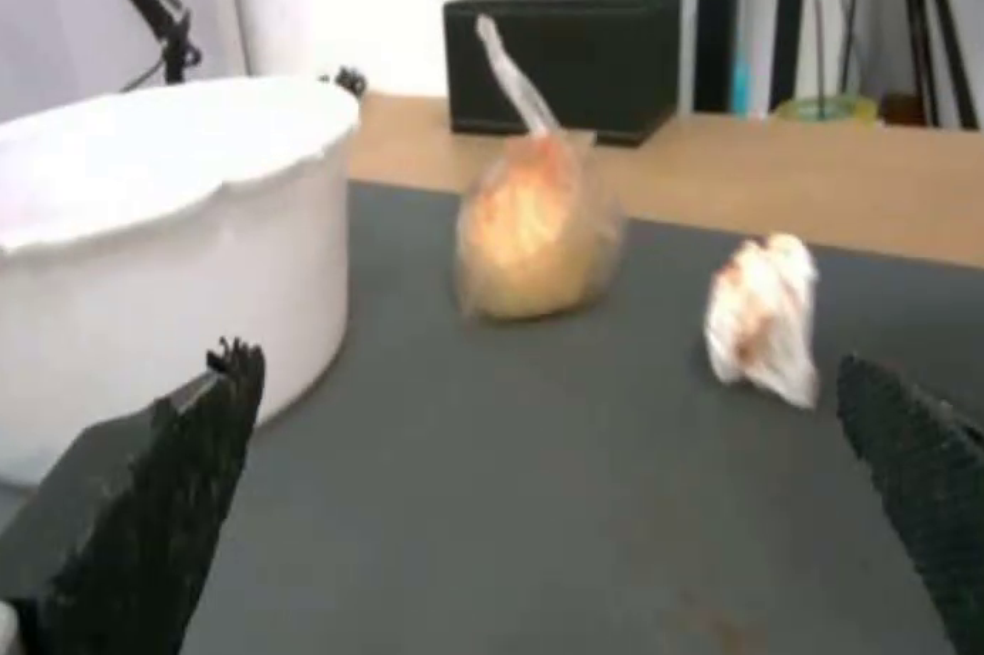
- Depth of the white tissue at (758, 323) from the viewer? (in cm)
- Roughly 29.8 cm.
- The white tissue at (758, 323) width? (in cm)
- Roughly 4.4 cm.
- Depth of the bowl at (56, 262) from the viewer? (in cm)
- Roughly 23.4 cm.
